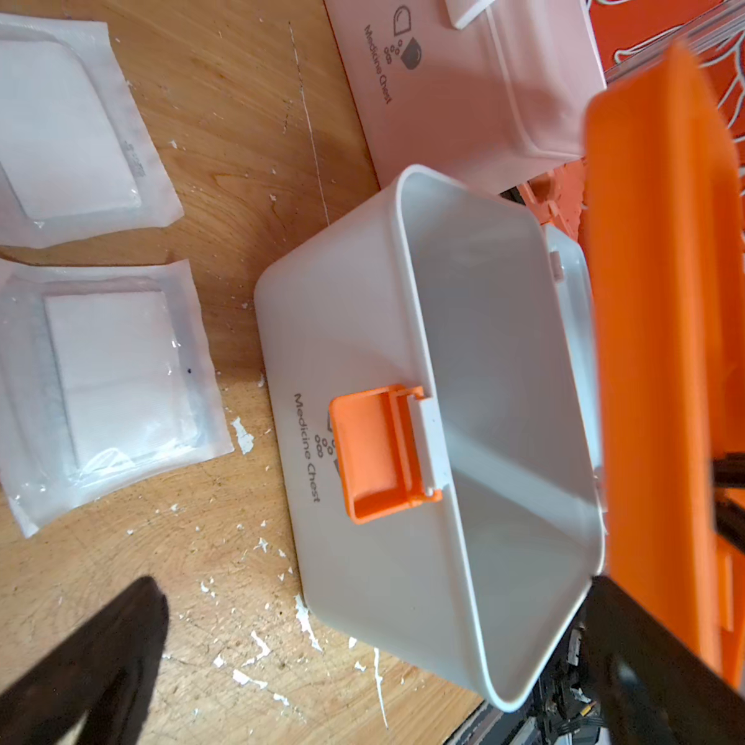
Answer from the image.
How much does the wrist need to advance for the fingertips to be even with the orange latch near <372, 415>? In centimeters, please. 7 cm.
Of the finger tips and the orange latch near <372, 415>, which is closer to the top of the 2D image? The orange latch near <372, 415>.
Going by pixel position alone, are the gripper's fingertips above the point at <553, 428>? No.
